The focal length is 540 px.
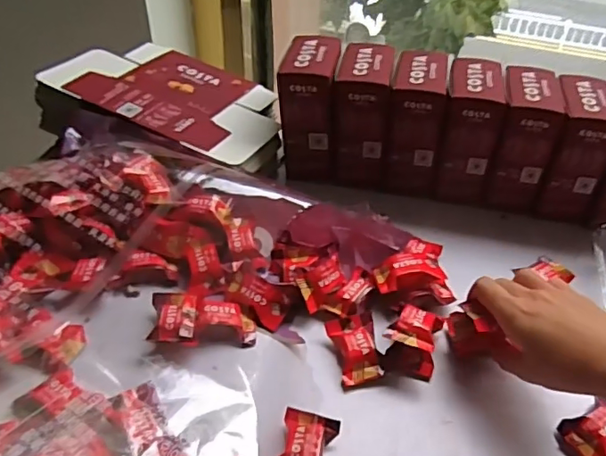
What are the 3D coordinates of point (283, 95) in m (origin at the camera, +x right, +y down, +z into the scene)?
(-0.017, -0.127, 0.533)

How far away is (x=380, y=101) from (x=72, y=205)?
28.7cm

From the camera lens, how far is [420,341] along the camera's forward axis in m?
0.39

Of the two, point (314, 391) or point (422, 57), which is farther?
point (422, 57)

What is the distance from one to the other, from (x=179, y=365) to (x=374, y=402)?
148 millimetres

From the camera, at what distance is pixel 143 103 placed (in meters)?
0.57

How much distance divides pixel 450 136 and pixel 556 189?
0.12m

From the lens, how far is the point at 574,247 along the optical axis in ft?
1.71

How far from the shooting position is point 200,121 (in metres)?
0.56

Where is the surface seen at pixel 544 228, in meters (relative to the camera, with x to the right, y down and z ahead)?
(0.256, 0.001, 0.548)

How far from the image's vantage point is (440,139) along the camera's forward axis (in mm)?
527

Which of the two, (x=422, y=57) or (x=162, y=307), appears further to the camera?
(x=422, y=57)

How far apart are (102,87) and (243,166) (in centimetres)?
17.9

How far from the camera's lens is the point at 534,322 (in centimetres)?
34.5

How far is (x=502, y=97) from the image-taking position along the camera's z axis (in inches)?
19.41

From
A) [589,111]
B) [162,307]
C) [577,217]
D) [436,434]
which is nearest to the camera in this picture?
[436,434]

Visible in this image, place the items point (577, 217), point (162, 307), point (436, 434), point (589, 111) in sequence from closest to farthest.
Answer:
point (436, 434) < point (162, 307) < point (589, 111) < point (577, 217)

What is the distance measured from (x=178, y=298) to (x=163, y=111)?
0.717 ft

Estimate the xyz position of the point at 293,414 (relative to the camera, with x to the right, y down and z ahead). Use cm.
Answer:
(-0.6, 13.1, 37.1)

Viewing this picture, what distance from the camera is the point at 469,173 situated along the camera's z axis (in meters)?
0.54

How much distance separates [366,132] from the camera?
0.54m

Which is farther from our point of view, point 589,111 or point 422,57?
point 422,57

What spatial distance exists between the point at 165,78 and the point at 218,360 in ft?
1.10
